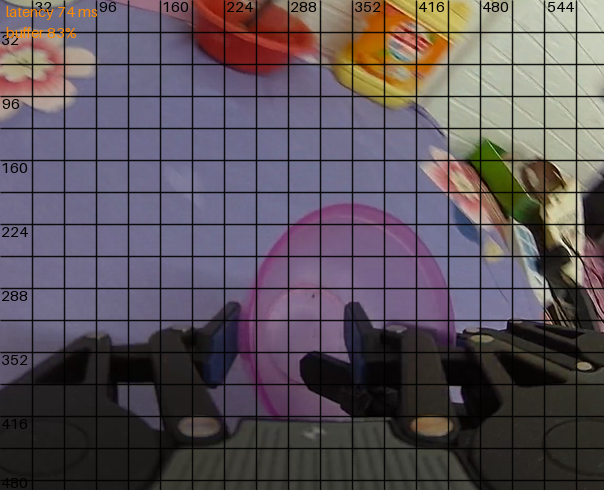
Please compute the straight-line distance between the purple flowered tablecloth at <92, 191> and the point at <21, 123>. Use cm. approx 9.8 centimetres
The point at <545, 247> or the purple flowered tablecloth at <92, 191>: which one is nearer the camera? The purple flowered tablecloth at <92, 191>, it seems.
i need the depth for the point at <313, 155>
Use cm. Its depth is about 42.5 centimetres.
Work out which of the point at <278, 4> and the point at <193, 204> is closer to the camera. It's the point at <193, 204>.
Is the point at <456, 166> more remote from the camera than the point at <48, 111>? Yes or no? Yes.
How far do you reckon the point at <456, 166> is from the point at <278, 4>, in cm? 37.9 centimetres or so.
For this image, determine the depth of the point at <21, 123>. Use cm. Around 25.5 centimetres.
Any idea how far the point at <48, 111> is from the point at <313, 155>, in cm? 27.7 centimetres
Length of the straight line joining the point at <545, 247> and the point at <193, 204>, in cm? Just about 79.6 centimetres.
